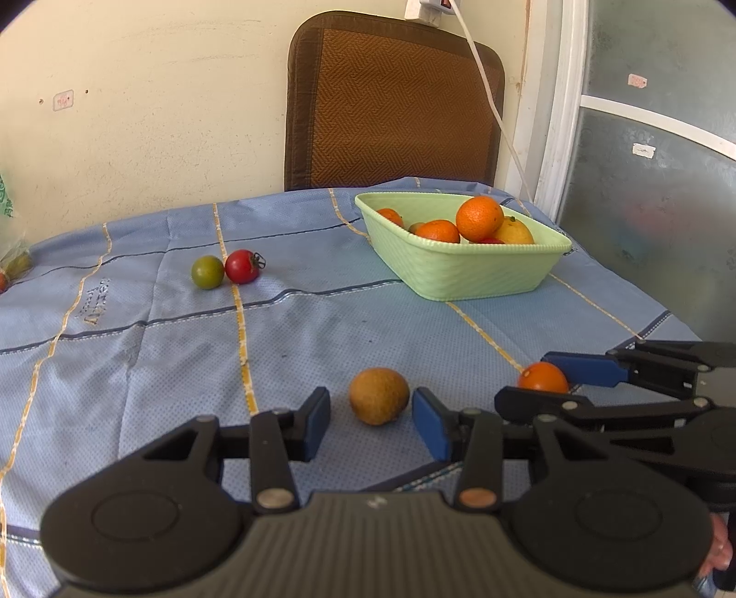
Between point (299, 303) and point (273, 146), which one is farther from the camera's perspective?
point (273, 146)

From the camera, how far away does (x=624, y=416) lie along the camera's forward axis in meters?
0.102

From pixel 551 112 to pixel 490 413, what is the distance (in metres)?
0.650

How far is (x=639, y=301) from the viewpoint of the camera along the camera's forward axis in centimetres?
31.4

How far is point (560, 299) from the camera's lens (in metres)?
0.293

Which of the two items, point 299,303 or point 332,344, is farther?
point 299,303

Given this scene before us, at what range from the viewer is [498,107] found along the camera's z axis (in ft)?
1.658

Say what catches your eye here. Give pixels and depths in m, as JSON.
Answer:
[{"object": "brown fruit", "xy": [379, 395], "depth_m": 0.148}]

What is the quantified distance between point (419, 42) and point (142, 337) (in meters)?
0.496

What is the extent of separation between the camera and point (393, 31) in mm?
350

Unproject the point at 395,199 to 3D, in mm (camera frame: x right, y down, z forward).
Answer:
(21, -129, 365)

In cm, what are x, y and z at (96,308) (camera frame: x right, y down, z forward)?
(-23.4, -0.7, 21.5)

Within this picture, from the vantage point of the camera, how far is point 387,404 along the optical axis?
0.486ft

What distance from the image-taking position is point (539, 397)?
0.149m

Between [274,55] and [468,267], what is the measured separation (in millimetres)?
374

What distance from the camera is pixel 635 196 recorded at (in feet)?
1.311

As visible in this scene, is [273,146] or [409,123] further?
[409,123]

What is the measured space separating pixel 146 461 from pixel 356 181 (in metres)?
0.482
